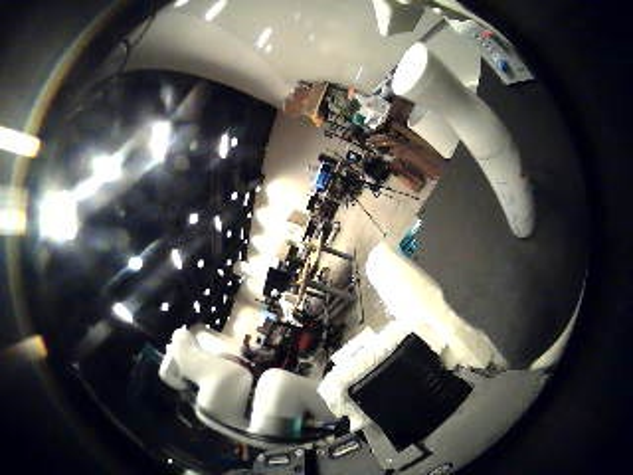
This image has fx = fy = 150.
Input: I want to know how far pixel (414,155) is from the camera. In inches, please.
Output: 36.2
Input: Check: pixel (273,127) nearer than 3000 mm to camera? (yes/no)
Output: No.
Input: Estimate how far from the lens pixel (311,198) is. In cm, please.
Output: 541.6
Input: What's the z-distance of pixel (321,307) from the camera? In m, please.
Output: 3.099
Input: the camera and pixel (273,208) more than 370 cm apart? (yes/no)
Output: Yes.
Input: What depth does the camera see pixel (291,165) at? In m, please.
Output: 5.309
